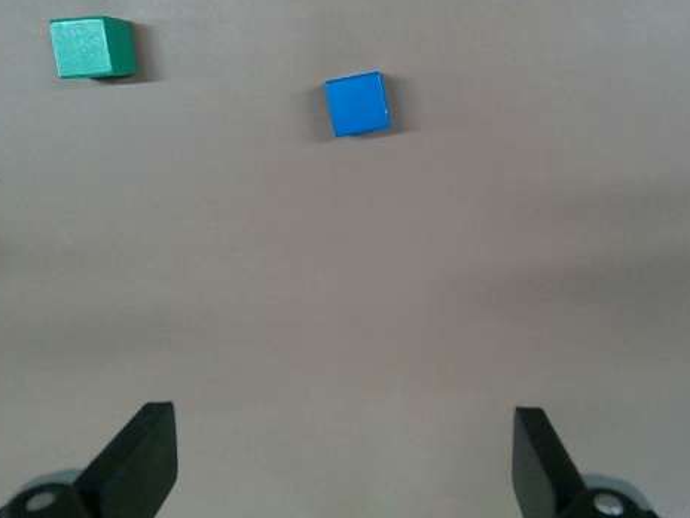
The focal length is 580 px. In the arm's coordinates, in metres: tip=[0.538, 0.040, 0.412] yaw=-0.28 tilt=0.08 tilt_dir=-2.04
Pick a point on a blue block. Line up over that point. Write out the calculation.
Blue block: pixel (357, 97)
Spot straight below the gripper: (380, 189)
Gap right in the picture: about -0.017 m
Gap up in the picture: about 0.090 m
Picture right, in the arm's axes = (cos(yaw), sin(yaw)) = (cos(-0.28), sin(-0.28)) = (0.961, -0.276)
Picture up, in the arm's axes = (-sin(yaw), cos(yaw)) = (0.276, 0.961)
Move = gap right * picture right + gap up * picture up = -0.017 * (0.961, -0.276) + 0.090 * (0.276, 0.961) = (0.009, 0.091) m
Target = tip + move = (0.538, 0.040) + (0.009, 0.091) = (0.547, 0.131) m
Distance to move = sqrt(0.009^2 + 0.091^2) = 0.091 m
Lined up before the move (within 0.02 m)? 0.091 >= 0.02, so no
